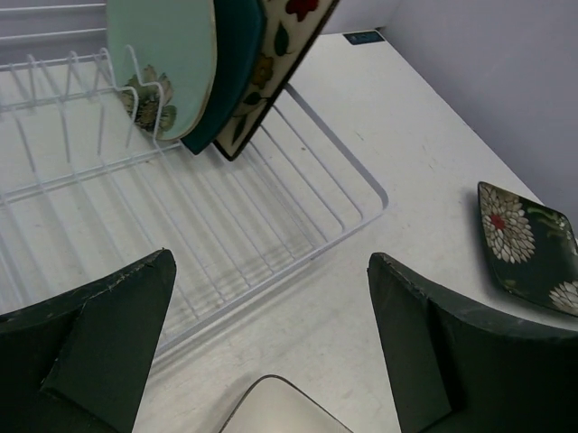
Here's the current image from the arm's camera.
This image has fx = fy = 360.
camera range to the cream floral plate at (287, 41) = 13.4 in
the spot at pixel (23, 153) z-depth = 13.8 in
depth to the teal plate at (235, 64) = 12.9 in
